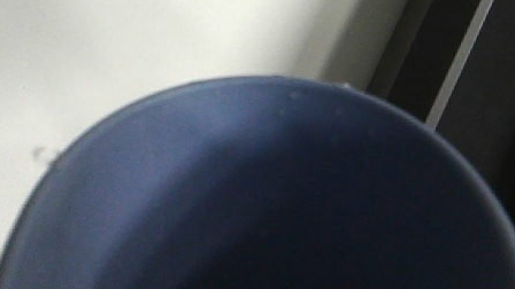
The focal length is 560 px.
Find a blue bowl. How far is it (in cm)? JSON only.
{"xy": [244, 228], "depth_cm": 11.7}
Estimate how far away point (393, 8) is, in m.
0.343
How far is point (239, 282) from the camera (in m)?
0.122
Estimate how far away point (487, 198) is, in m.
0.096
